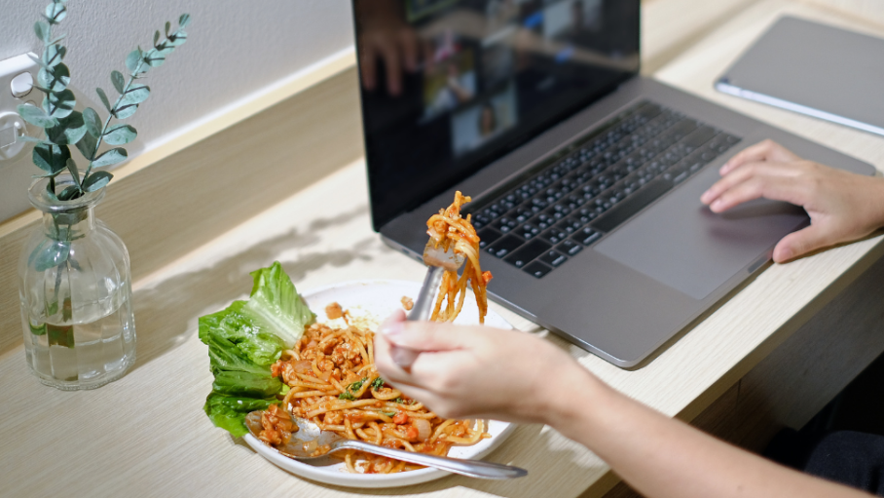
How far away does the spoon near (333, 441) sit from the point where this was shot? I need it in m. The camera is 0.898 metres from the spoon near (333, 441).
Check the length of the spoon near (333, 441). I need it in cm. Probably 16.8 centimetres.
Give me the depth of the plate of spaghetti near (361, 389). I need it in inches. 36.5 inches or so.
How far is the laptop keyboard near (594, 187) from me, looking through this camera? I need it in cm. About 110.0 centimetres from the camera.
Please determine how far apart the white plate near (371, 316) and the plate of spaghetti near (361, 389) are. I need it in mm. My estimate is 79 millimetres.
